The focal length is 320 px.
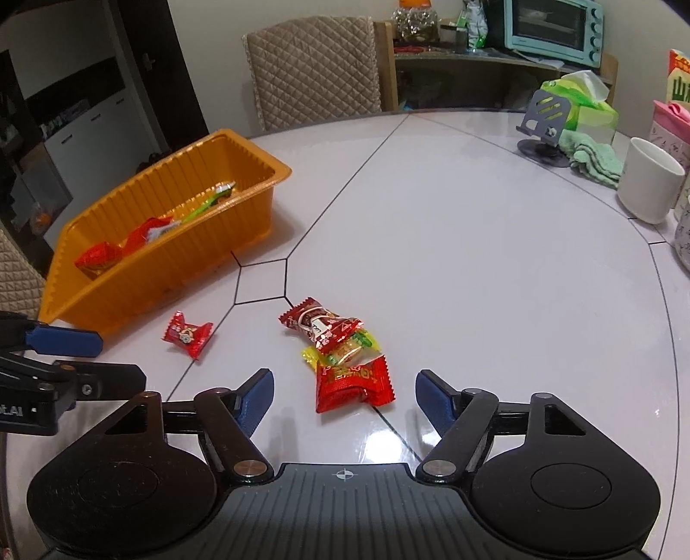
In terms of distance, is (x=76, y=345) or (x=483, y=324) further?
(x=483, y=324)

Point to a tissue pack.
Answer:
(591, 104)

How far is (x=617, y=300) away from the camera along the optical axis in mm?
208

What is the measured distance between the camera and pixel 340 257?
281mm

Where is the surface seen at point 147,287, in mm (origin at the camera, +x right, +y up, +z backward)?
(-182, 10, -259)

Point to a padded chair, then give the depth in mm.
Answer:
(315, 65), 863 mm

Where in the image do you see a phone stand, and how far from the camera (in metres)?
(544,121), 0.322 metres

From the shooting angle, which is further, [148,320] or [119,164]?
[119,164]

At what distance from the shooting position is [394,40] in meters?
0.824

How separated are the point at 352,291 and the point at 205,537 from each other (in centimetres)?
22.4

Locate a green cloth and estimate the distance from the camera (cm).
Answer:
(595,157), 30.5 cm

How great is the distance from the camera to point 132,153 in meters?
2.178

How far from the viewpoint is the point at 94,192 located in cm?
177.5

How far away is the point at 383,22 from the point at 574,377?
975mm

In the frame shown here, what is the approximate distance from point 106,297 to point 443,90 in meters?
1.381

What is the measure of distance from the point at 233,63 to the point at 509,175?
1228 millimetres

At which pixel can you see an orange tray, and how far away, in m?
(173, 276), 0.272 m

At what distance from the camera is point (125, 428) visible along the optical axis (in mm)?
67

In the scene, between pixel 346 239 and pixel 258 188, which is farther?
pixel 346 239

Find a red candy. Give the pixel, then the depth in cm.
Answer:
(188, 338), 22.4 cm

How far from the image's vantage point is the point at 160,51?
1.875 m

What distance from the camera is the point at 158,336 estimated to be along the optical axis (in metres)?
0.252

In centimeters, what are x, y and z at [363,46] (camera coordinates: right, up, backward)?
(6.1, 82.0, -81.5)
